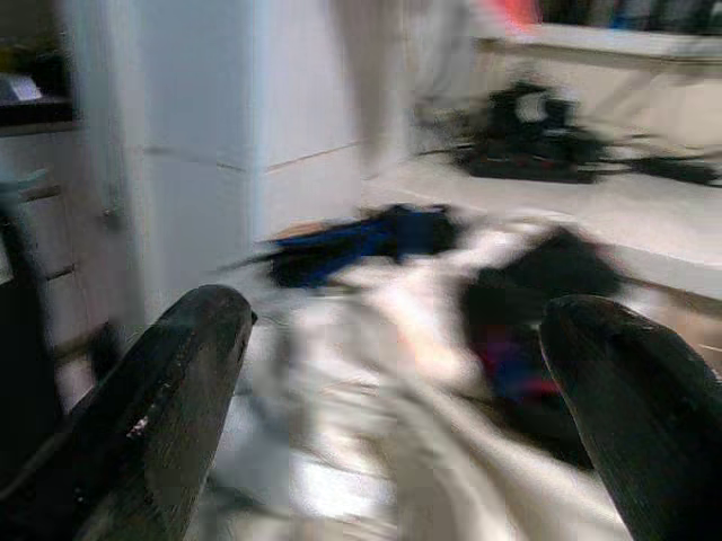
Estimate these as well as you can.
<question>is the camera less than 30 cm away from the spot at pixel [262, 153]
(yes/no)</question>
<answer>no</answer>
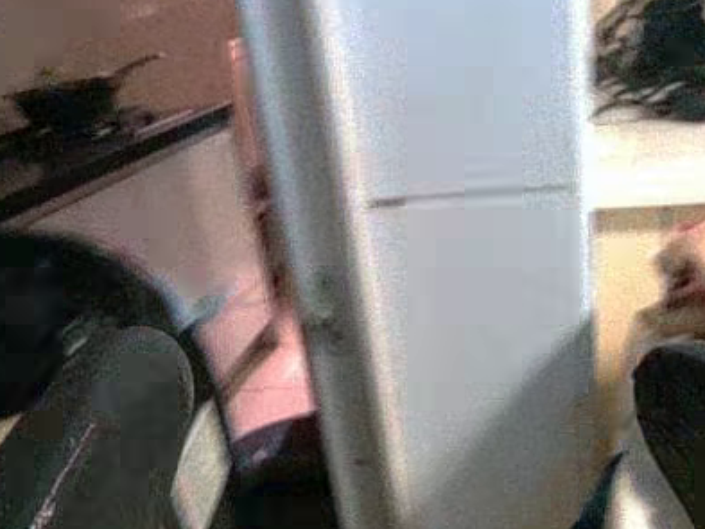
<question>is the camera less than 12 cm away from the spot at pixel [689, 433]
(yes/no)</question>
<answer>yes</answer>
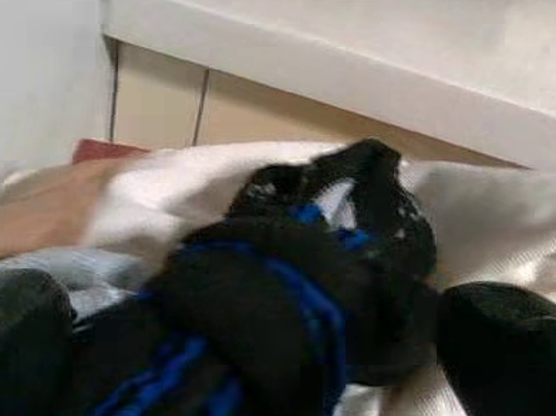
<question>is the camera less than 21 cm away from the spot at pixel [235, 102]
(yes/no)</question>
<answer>no</answer>
